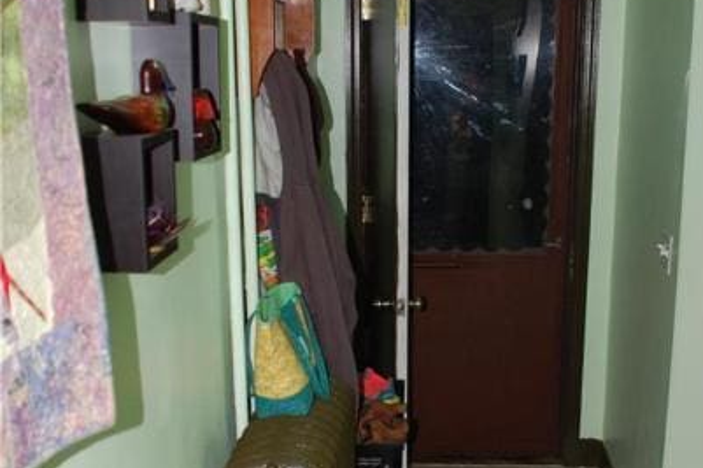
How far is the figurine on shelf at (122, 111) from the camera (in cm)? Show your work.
Edges: (76, 106), (174, 106)
Real size ≈ 14.5 cm
Size in the image = 174 - 76 = 98 px
Focal length ≈ 1070 px
Depth = focal length · real size / size in the image = 1070 · 14.5 / 98 = 158.3 cm
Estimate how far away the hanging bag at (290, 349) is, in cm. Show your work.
Edges: (285, 282), (293, 416)
Real size ≈ 30.9 cm
Size in the image = √((293 - 285)² + (416 - 282)²) = 134 px
Depth = focal length · real size / size in the image = 1070 · 30.9 / 134 = 246.7 cm
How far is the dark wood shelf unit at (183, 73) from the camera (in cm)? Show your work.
Edges: (178, 13), (181, 161)
Real size ≈ 25.0 cm
Size in the image = √((181 - 178)² + (161 - 13)²) = 148 px
Depth = focal length · real size / size in the image = 1070 · 25.0 / 148 = 180.7 cm
